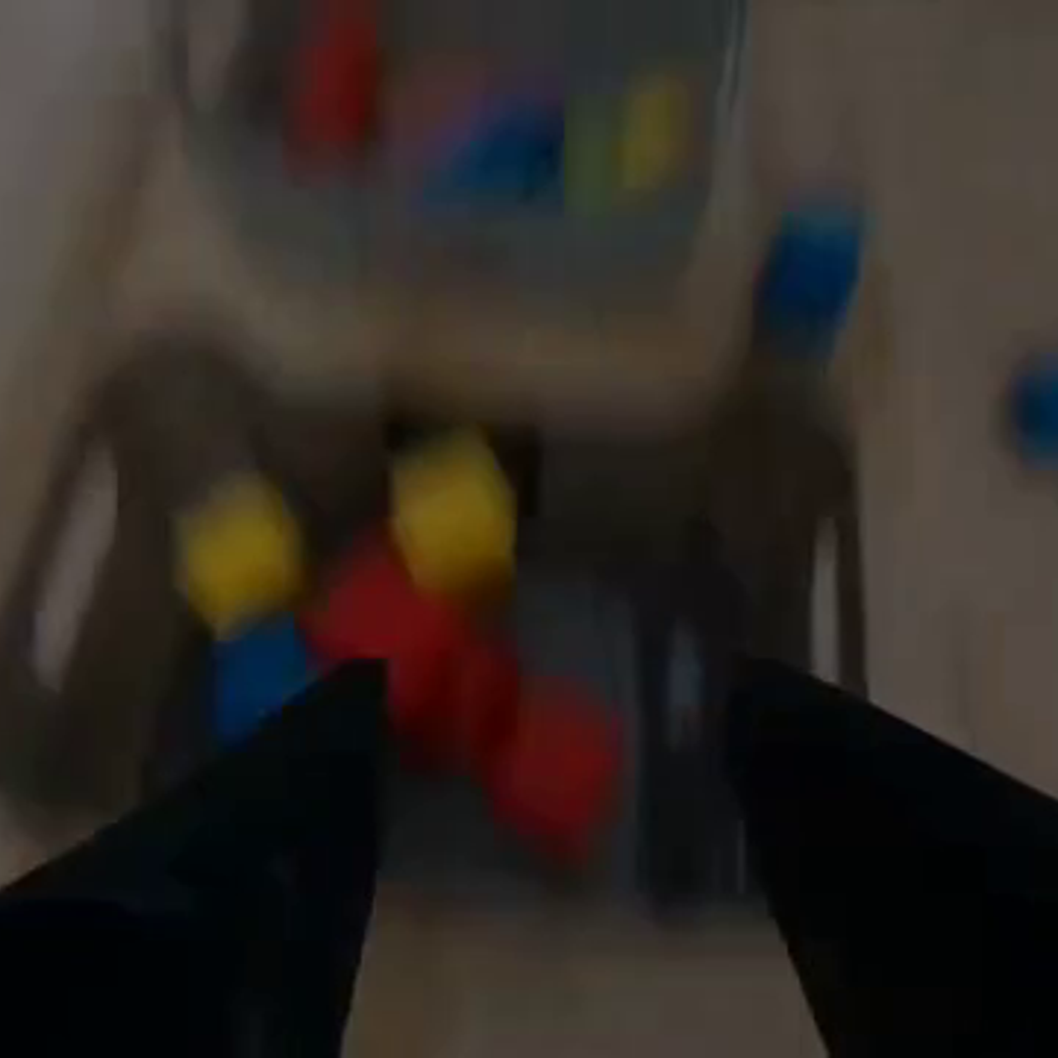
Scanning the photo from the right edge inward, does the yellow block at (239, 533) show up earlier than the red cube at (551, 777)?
no
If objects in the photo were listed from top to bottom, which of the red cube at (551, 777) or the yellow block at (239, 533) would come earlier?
the yellow block
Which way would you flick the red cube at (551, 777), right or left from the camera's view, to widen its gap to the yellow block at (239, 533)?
right
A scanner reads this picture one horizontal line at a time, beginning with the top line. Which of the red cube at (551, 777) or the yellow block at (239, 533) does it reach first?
the yellow block
